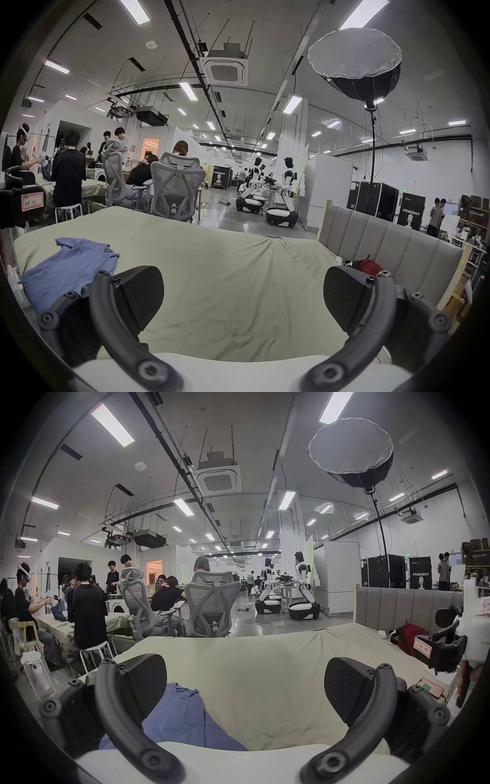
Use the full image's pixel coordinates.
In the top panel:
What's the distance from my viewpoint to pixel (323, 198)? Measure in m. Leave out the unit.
2.973
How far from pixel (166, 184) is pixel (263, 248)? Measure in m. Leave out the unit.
0.959
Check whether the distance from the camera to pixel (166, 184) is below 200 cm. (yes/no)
Yes
